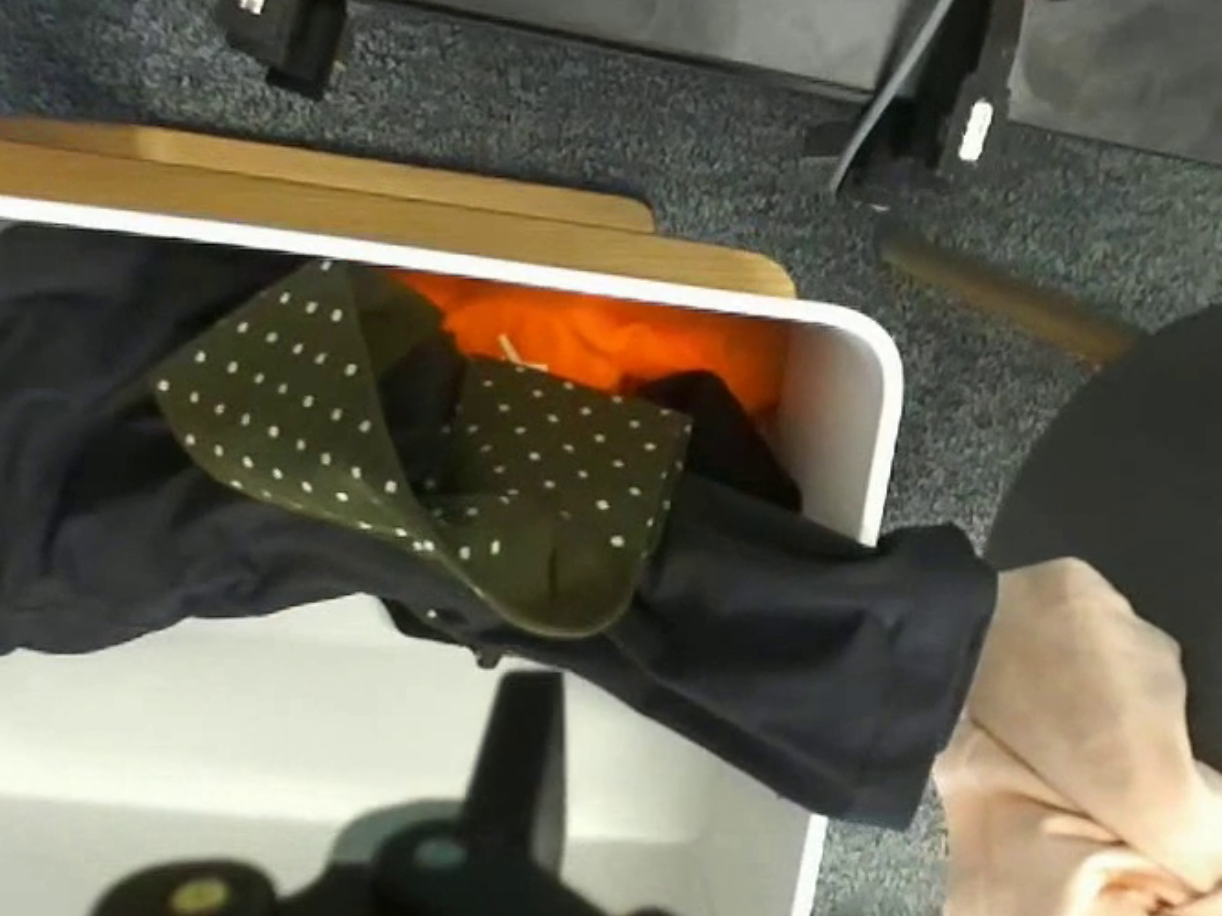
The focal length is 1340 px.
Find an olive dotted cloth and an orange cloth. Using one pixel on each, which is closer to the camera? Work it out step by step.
Olive dotted cloth: at (288, 391), depth ≈ 44.4 cm
Orange cloth: at (623, 332), depth ≈ 52.5 cm
Compare the depths: 44.4 < 52.5
Closer: olive dotted cloth
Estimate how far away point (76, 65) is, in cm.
112.2
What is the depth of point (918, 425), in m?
1.272
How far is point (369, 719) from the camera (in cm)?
61.5
